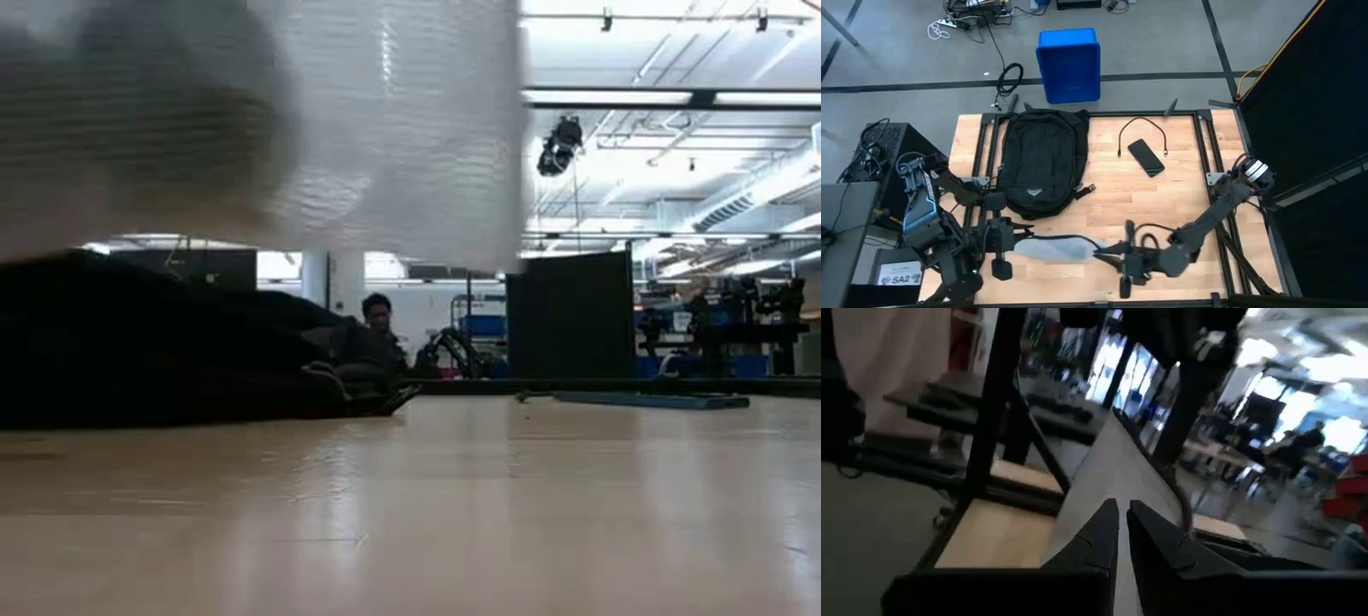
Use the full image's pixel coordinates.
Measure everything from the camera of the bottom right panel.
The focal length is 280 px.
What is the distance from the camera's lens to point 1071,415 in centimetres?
97.5

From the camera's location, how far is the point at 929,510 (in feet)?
1.52

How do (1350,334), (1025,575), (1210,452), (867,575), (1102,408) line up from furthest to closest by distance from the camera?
1. (1350,334)
2. (1210,452)
3. (1102,408)
4. (867,575)
5. (1025,575)

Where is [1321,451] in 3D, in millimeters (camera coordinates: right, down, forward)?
(3131, -170, 3828)

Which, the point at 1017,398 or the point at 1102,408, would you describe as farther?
the point at 1102,408

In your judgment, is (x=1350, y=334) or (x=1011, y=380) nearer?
(x=1011, y=380)

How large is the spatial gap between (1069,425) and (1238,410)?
3.75 meters

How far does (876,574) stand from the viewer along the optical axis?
33.8 cm

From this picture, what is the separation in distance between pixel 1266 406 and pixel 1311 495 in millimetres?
1416

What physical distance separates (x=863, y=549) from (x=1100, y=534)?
1.418 ft

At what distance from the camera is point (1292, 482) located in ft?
13.06

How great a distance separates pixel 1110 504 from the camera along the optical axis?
9.8 centimetres

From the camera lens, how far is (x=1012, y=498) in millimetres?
549

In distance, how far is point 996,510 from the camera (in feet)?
1.72

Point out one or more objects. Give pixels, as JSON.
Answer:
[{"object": "pale sheet", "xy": [1103, 475]}]

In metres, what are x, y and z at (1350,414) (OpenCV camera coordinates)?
(3.428, -0.662, 3.713)

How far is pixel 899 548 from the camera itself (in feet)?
1.25

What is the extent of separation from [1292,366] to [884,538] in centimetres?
479.0
